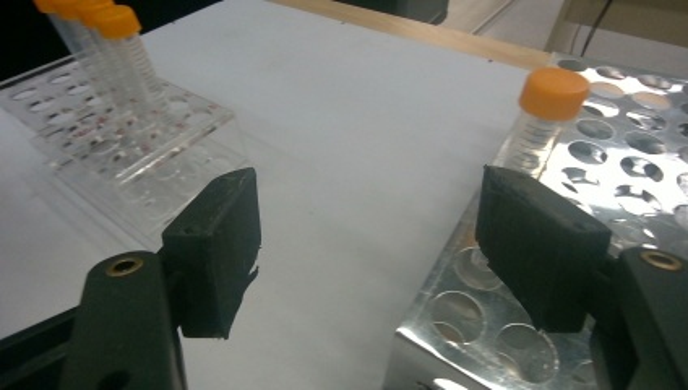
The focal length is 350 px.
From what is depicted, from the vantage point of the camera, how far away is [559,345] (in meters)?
0.12

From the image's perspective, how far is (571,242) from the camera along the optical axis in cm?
7.0

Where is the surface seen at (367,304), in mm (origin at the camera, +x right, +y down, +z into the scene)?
(14, 64, 206)

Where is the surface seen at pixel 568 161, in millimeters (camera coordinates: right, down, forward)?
(113, -17, 176)

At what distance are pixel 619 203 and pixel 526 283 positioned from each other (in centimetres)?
10.9

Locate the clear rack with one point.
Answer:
(120, 153)

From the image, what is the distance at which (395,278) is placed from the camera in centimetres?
21.7

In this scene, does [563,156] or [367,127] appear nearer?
[563,156]

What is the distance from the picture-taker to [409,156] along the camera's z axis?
0.953 feet

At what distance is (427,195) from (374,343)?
116mm

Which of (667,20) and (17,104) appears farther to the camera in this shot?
(667,20)

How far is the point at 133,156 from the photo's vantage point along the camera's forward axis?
7.52 inches

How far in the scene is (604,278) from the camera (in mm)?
69

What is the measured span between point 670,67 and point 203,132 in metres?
2.30

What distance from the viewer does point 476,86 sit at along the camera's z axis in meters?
0.36

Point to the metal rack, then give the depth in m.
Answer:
(641, 153), 0.178 m

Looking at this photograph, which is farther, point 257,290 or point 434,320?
point 257,290

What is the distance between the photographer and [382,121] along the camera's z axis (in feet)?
1.06

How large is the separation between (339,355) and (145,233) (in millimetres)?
158
